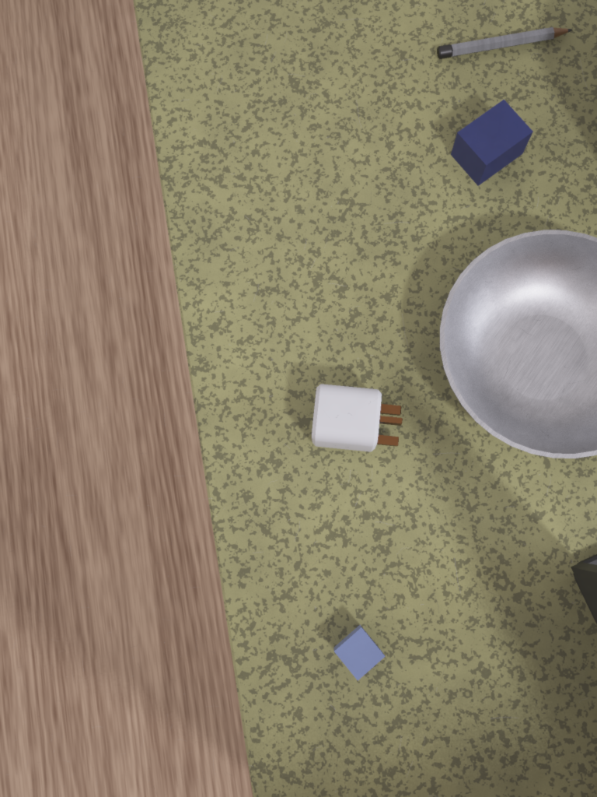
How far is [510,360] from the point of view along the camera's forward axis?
1.832 feet

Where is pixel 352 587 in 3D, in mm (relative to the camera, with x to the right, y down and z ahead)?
(37, 129, 534)

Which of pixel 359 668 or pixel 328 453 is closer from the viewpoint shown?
pixel 359 668

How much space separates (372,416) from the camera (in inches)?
20.29

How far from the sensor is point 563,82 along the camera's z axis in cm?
60.7

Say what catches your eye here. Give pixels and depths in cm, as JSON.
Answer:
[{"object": "block", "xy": [358, 652], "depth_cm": 50.3}, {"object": "pencil", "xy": [500, 42], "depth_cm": 60.6}]

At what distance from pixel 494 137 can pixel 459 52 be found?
93 mm

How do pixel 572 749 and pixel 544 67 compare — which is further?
pixel 544 67

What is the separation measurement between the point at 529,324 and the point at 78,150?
1.247 m

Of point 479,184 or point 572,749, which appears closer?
point 572,749

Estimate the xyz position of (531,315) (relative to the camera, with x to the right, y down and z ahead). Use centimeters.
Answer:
(16.9, -6.0, 56.5)

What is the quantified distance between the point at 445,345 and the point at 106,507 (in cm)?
102.0

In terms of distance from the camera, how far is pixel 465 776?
19.95 inches

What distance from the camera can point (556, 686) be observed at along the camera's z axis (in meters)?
0.516

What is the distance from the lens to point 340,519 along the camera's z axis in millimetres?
544

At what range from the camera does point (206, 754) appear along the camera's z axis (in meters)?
1.317

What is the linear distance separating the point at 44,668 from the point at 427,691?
1028mm

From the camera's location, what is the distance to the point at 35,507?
1.415 meters
